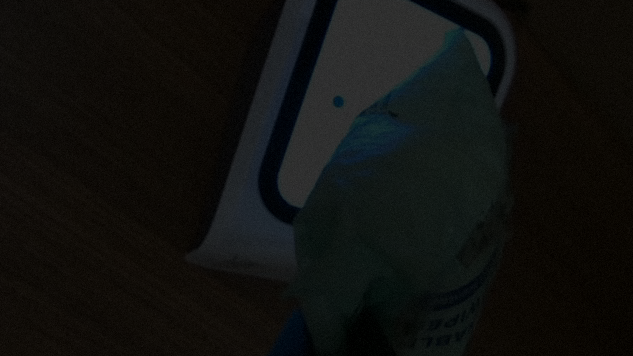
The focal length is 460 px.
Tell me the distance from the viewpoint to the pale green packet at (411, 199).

9.6 cm

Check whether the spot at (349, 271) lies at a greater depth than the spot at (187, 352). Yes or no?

no

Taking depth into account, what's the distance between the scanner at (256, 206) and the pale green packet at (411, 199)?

6.1 cm

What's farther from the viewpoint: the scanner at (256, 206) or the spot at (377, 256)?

the scanner at (256, 206)

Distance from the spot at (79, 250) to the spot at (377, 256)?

13.4 cm

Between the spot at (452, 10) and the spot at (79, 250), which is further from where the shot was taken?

the spot at (79, 250)

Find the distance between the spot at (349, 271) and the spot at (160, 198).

12.1 cm

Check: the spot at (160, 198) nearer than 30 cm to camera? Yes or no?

yes

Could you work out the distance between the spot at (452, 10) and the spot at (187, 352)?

16.8 cm

